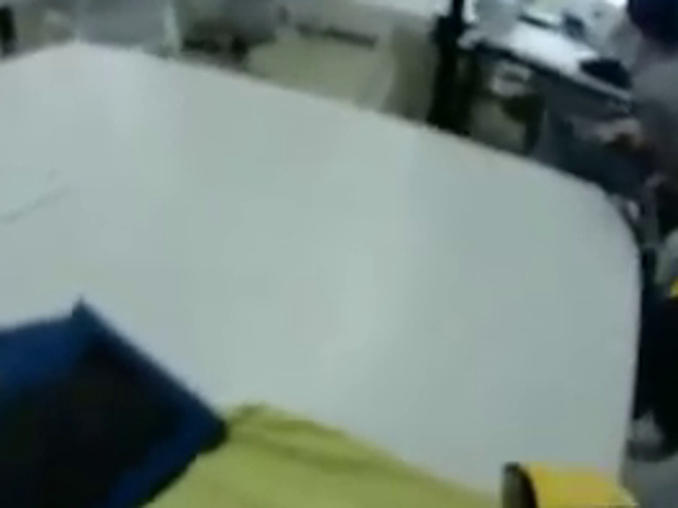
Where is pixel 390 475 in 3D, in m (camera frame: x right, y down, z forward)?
(0.036, 0.129, 0.306)

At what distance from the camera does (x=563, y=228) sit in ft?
2.021

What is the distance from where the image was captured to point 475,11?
2.613ft

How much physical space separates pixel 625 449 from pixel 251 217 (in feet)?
1.301

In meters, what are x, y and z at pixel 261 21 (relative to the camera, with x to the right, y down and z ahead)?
(-0.444, -1.520, 3.360)

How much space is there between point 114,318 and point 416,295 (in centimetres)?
24.7

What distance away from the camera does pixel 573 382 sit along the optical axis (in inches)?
15.74

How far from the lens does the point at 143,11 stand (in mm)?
2236

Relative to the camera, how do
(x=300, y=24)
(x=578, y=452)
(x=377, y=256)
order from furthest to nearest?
1. (x=300, y=24)
2. (x=377, y=256)
3. (x=578, y=452)

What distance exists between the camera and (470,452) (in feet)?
1.089

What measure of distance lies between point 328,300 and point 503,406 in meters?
0.163

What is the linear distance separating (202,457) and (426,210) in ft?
1.260

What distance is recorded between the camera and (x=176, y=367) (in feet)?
1.151

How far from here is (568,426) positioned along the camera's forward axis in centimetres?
36.1

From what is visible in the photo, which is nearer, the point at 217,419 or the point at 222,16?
the point at 217,419

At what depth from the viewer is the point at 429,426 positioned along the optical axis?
1.136 ft

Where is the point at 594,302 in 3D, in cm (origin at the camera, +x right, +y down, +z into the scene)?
(25.5, 4.7, 49.6)

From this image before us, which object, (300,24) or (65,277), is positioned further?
(300,24)

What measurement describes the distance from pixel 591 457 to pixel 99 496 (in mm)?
319

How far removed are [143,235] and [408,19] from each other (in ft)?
6.547

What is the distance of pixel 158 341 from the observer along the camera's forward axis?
36.7cm

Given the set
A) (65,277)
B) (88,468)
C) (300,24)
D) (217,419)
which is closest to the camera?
(88,468)

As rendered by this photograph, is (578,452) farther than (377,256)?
No
